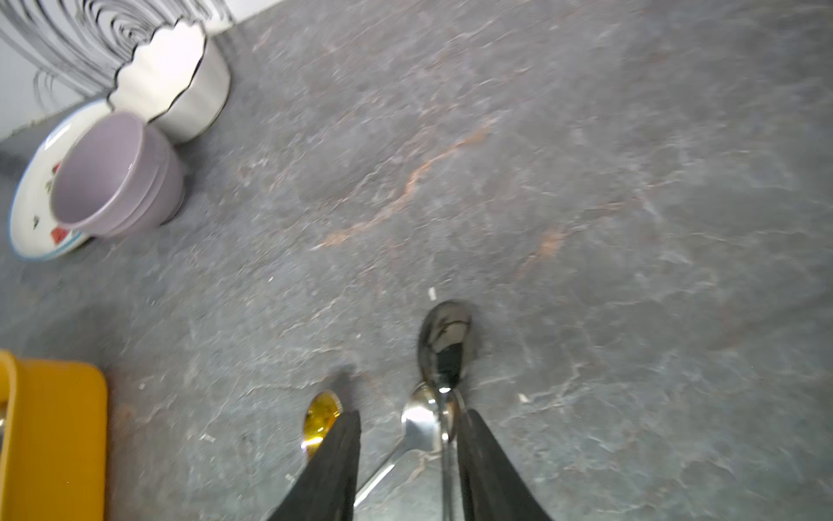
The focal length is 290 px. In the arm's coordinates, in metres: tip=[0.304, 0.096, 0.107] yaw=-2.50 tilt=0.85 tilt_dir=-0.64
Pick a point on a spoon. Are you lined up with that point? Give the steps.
Spoon: at (421, 413)
Spot straight below the gripper: (455, 399)
Gap right in the image ≈ -0.024 m
Gap up in the image ≈ -0.009 m
Image right, in the arm's axes = (cos(yaw), sin(yaw)) = (cos(-2.50), sin(-2.50)) = (-0.801, -0.598)
Image up, in the arm's axes = (-sin(yaw), cos(yaw)) = (0.598, -0.801)
Move = gap right × image right + gap up × image up = -0.024 × (-0.801, -0.598) + (-0.009) × (0.598, -0.801) = (0.014, 0.022) m
New position = tip + move = (0.304, 0.096) + (0.014, 0.022) = (0.318, 0.118) m
Distance to move = √(0.014² + 0.022²) = 0.026 m
Lined up (within 0.02 m)? 0.026 ≥ 0.02, so no
